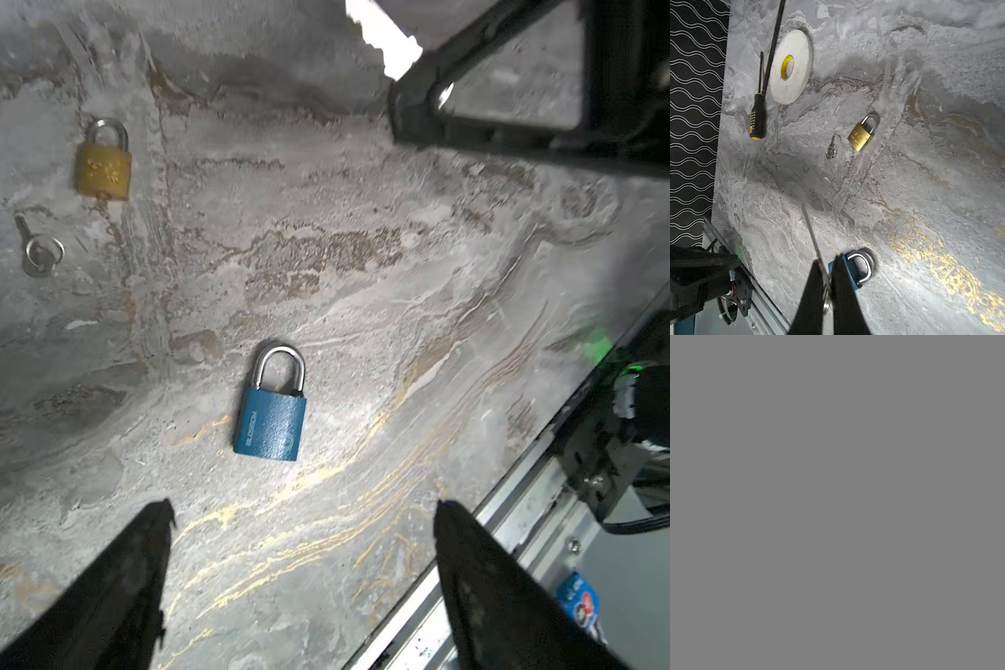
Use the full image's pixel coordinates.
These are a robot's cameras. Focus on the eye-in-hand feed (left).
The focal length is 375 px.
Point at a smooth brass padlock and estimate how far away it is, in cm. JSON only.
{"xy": [104, 165], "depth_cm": 20.1}
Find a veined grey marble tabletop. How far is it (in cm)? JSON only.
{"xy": [359, 261], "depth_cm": 26.0}
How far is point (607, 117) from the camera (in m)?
0.10
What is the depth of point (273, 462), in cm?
22.5
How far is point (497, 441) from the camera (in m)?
0.28
